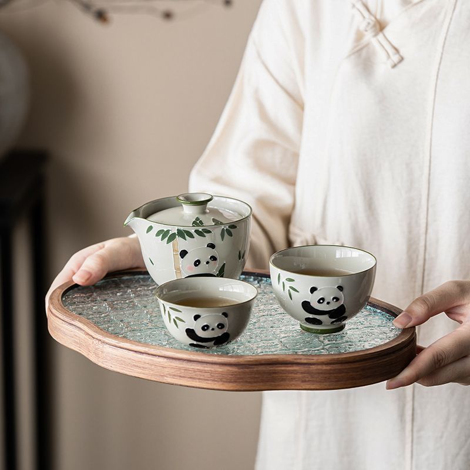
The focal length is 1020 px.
Prompt: How much jaw opening does the small teacup at x=322, y=284 require?
A: 276 millimetres
B: 149 millimetres
C: 44 millimetres
D: 81 millimetres
Response: D

Prompt: What is the longest dimension of the teapot lid at x=201, y=210?
A: 91 millimetres
B: 59 millimetres
Response: A

Prompt: Which of these is bigger in the real scene: the wooden tray at x=238, y=362 or the white ceramic teapot at x=192, y=236?
A: the wooden tray
B: the white ceramic teapot
Response: A

